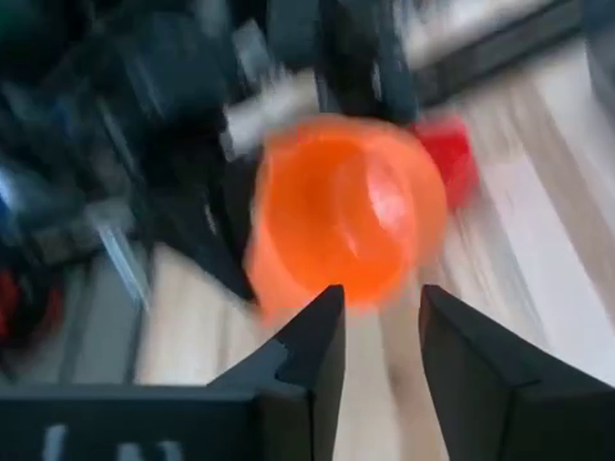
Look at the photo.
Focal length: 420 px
Input: The spot at x=173, y=85 or the spot at x=356, y=72: which one is farther away from the camera?
Output: the spot at x=356, y=72
Input: Camera-to-spot at x=400, y=69 range? Report lengths in centimetres. Roughly is fine.
Output: 49 cm
Input: The spot at x=218, y=182 and the spot at x=501, y=72: which one is nearer to the camera?
Output: the spot at x=218, y=182
Input: Estimate the camera's range to the spot at x=446, y=416. Report lengths in centimetres. Roughly is fine.
Output: 8 cm
Input: The spot at x=446, y=416 and the spot at x=400, y=69: distance? Report lengths in centimetres. Roughly is fine.
Output: 48 cm
Input: The spot at x=173, y=85 and the spot at x=501, y=72: distance? Report lengths in centimetres. Roughly is fine.
Output: 37 cm
